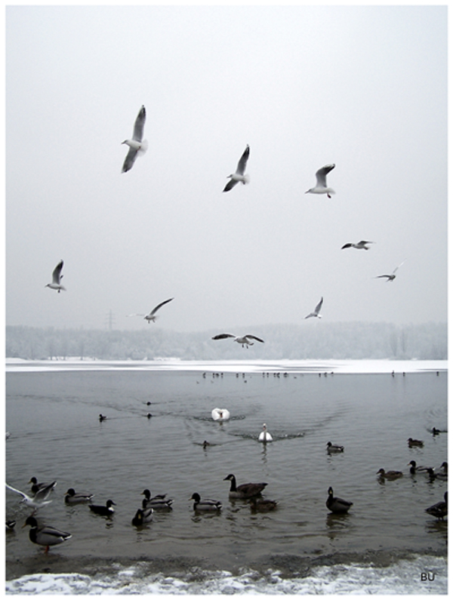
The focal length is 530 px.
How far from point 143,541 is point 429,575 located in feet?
15.6

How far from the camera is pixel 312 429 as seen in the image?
2081 centimetres

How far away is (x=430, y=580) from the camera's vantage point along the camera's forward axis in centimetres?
784

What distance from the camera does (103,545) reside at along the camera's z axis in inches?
365

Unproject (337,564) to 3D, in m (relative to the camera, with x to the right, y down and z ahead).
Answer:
(1.73, 4.12, 8.31)

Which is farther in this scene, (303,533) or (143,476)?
(143,476)

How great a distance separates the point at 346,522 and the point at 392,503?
189 cm

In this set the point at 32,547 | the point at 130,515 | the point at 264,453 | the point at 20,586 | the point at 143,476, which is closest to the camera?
the point at 20,586

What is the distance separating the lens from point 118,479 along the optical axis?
45.1 feet

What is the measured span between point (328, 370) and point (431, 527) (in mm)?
55274

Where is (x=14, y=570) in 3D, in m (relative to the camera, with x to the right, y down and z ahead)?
(-3.27, 4.18, 8.23)

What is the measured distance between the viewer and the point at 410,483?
13.5 meters

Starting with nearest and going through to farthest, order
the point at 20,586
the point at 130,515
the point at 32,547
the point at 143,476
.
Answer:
the point at 20,586 < the point at 32,547 < the point at 130,515 < the point at 143,476

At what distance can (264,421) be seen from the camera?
2297 cm

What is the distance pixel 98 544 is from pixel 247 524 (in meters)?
2.83

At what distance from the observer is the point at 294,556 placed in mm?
8664

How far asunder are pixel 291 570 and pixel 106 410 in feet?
66.9

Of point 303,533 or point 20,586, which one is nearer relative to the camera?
point 20,586

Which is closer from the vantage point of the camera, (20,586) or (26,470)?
(20,586)

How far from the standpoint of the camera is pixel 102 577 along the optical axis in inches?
309

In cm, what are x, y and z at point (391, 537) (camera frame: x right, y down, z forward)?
(296, 426, 955)

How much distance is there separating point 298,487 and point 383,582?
17.3 feet

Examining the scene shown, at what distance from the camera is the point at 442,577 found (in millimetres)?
7926
